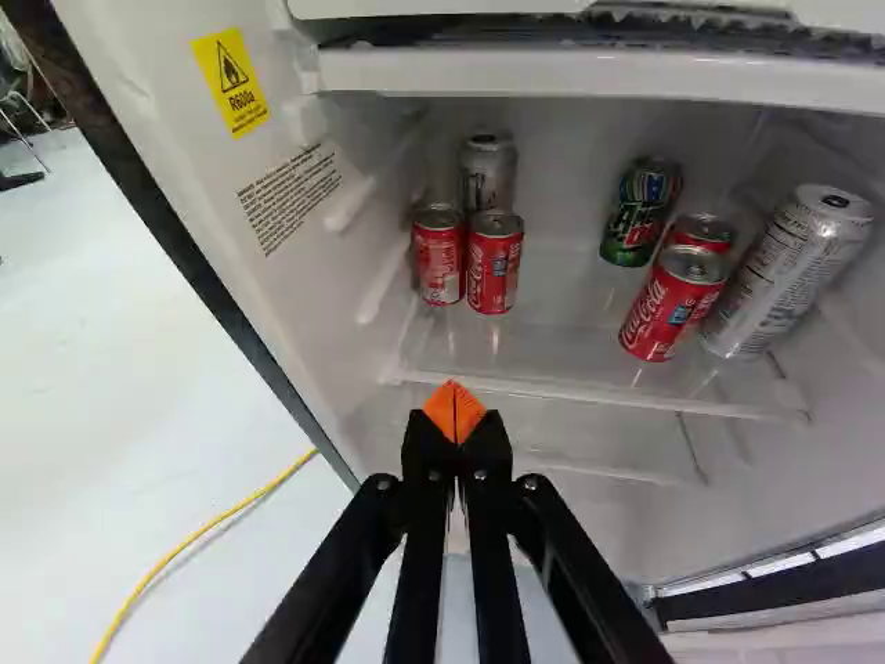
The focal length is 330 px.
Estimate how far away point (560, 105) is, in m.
0.372
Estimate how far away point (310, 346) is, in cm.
20.7
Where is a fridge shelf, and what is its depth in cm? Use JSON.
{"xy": [580, 364], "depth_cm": 53.0}
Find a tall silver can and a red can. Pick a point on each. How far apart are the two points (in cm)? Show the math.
Tall silver can: pixel (788, 270), depth ≈ 25.7 cm
Red can: pixel (671, 302), depth ≈ 27.8 cm
Offset across the image ≈ 8.6 cm
Depth offset = 27.8 - 25.7 = 2.1 cm
Distance = √(offset across the image² + depth offset²) = √(8.6² + 2.1²) = 8.9 cm
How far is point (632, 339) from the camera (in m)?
0.331
